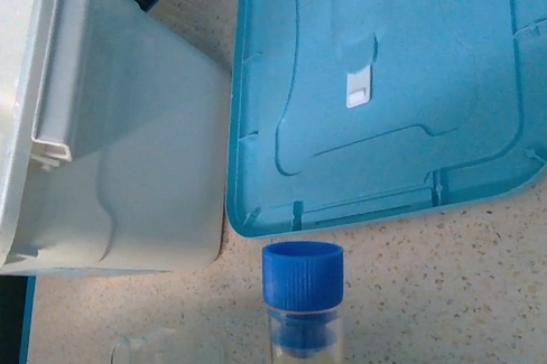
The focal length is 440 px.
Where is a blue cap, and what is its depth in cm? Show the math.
Position in the image: (303, 272)
Edge pixels: (262, 276), (343, 276)
Span in pixels = 343 - 262 = 81 px
True span: about 1.5 cm
Distance = focal length * true span / span in pixels = 440 * 1.5 / 81 = 8.1 cm
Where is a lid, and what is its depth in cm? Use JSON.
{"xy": [399, 89], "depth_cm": 27.8}
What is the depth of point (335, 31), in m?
0.323
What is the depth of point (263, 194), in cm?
34.7
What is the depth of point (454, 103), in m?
0.252
